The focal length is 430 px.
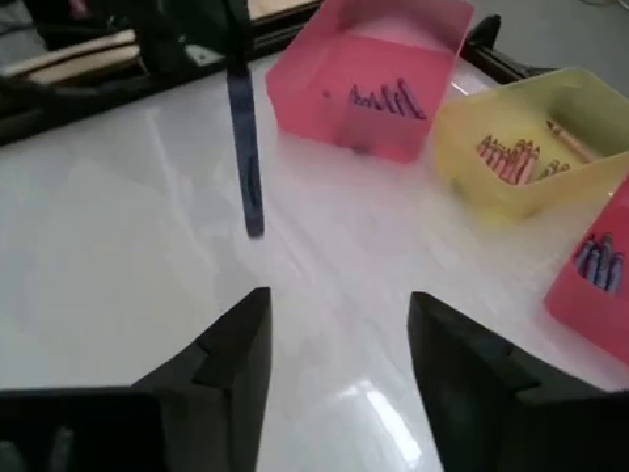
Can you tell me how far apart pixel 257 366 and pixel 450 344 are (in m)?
0.037

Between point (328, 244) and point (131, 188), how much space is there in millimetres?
228

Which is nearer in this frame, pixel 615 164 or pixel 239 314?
pixel 239 314

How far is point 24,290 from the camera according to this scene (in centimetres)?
38.3

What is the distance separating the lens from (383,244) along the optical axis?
1.360 feet

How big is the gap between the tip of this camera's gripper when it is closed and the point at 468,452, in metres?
0.044

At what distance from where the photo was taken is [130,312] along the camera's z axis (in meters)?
0.369

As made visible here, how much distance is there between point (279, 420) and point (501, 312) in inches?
8.12

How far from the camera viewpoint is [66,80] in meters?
0.553

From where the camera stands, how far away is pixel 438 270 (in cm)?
39.6

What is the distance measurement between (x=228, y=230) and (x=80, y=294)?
0.148 meters

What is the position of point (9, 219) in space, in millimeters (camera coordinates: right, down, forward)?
(-321, -17, 435)

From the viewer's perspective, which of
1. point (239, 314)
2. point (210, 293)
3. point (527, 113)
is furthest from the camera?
point (527, 113)

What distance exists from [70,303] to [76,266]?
4.0cm

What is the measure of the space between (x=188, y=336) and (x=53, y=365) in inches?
4.36

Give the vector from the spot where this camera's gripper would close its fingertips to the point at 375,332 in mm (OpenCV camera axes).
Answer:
(43, 62, 248)

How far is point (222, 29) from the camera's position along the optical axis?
0.148m

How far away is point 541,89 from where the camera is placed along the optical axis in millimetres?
483

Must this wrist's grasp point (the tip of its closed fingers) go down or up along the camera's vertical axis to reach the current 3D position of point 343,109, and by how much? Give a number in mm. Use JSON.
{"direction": "up", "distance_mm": 152}

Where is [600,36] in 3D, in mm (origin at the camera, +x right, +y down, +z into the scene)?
(1442, -1008, 2166)

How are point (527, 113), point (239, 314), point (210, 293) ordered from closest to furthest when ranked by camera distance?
point (239, 314), point (210, 293), point (527, 113)

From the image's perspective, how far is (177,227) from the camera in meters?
0.428

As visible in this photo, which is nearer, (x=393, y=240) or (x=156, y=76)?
(x=393, y=240)

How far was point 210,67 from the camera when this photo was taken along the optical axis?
58.8 centimetres

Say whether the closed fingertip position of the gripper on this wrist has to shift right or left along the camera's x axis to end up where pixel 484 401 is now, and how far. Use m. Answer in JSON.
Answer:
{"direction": "right", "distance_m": 0.020}

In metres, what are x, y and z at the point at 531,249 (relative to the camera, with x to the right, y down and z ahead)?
(0.205, 0.013, 0.407)

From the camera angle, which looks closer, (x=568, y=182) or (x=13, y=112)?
(x=568, y=182)
